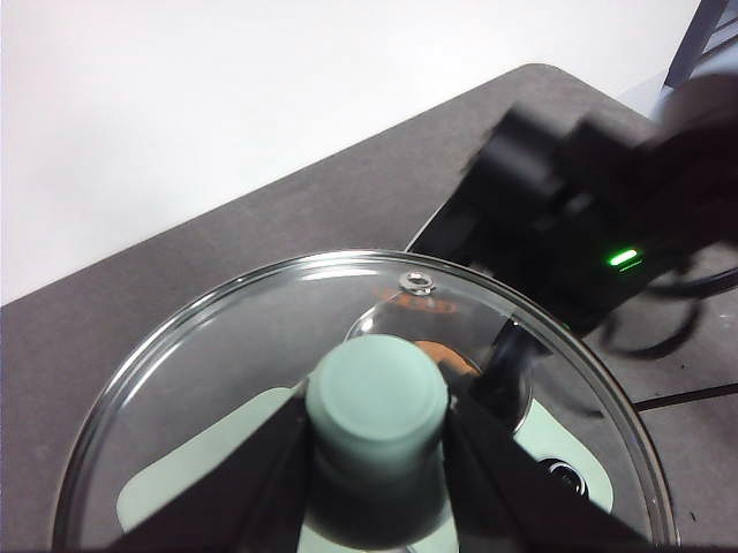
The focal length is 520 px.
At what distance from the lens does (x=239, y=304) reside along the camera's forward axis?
0.576 feet

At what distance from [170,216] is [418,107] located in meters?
0.428

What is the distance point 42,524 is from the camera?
462 millimetres

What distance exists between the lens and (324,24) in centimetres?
63.8

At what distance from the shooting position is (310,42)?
64.2 centimetres

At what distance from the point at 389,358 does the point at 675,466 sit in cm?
52.5

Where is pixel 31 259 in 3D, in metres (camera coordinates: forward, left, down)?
(0.592, 0.389, -0.019)

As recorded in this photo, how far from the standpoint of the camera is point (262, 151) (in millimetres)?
705

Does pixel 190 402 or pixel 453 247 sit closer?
pixel 190 402

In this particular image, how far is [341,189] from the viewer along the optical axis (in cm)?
74.6

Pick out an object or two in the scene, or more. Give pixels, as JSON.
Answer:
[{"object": "glass lid", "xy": [231, 346]}]

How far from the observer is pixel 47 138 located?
0.518 metres

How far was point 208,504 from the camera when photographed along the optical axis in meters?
0.076

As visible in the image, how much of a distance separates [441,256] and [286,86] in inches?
17.39

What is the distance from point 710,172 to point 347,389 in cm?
21.4

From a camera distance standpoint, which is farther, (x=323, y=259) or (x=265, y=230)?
(x=265, y=230)

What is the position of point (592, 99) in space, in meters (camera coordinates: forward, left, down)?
(0.906, -0.369, -0.306)

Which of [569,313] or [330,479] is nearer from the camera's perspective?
[330,479]
